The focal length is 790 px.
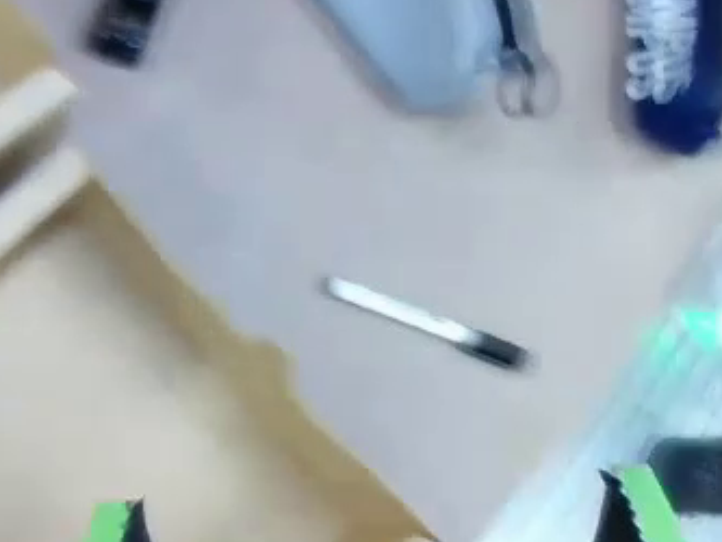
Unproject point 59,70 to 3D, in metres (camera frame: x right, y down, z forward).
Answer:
(-0.125, -0.085, 0.304)

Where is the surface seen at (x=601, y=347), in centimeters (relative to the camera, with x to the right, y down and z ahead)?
(17.0, 5.3, 53.6)

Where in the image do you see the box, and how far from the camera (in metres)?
(74, 447), 0.358 metres

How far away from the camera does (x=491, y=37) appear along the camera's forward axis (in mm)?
432

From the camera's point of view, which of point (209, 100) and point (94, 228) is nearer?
point (94, 228)

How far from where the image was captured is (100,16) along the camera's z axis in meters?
0.406

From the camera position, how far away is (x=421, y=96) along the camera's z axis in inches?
18.51

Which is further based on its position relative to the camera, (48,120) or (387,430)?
(387,430)

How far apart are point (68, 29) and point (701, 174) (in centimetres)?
50.8

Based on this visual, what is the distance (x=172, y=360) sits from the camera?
0.391 metres

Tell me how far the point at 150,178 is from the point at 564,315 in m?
0.288

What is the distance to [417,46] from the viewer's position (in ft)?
1.486

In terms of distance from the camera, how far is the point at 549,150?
0.544 m

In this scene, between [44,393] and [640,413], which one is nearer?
[44,393]

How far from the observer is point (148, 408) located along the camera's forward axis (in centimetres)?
38.0

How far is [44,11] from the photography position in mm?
391

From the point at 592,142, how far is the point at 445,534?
0.305 meters

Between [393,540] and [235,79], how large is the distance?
26.6 centimetres
